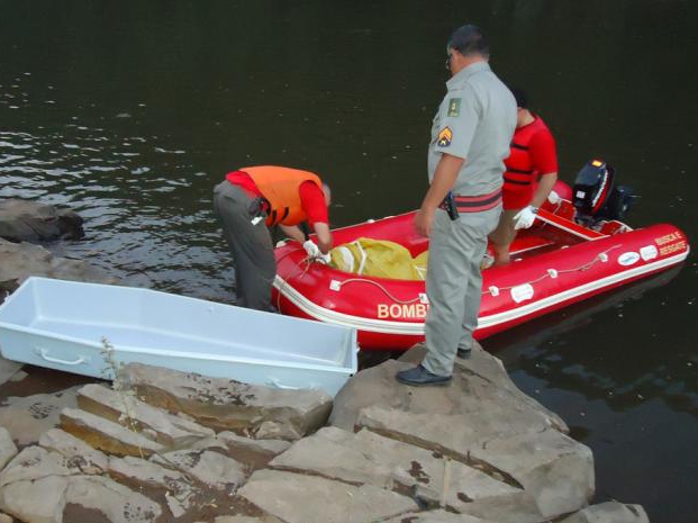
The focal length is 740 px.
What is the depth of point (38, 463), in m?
3.369
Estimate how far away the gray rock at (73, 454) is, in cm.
352.3
